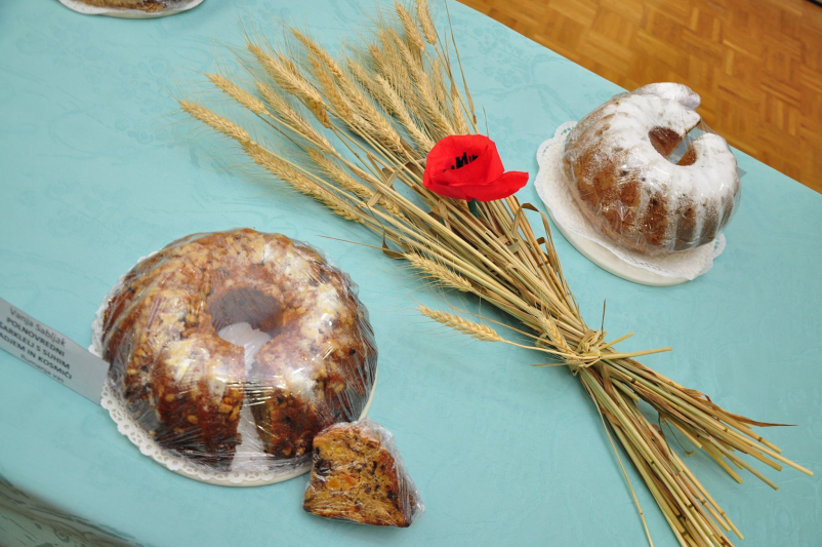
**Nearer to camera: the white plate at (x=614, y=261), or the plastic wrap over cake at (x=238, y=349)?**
the plastic wrap over cake

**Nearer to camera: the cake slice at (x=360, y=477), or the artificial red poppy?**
the cake slice

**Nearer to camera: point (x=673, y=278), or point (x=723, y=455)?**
point (x=723, y=455)

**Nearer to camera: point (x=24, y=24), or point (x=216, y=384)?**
point (x=216, y=384)

